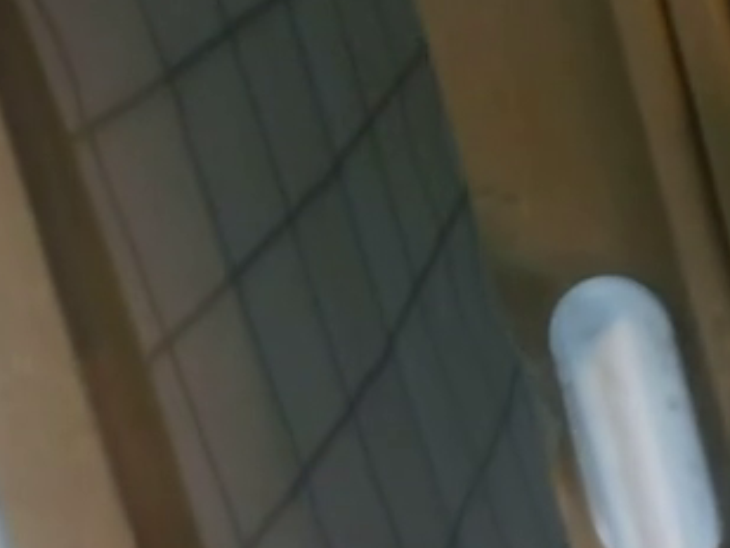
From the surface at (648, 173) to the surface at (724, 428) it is 33 mm.
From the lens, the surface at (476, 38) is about 186 mm away.
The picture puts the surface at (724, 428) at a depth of 179 mm.
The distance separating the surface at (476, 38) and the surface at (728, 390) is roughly 56 mm.
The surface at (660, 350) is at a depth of 176 mm.
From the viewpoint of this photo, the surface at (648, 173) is 177 mm away.
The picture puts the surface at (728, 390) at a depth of 176 mm.
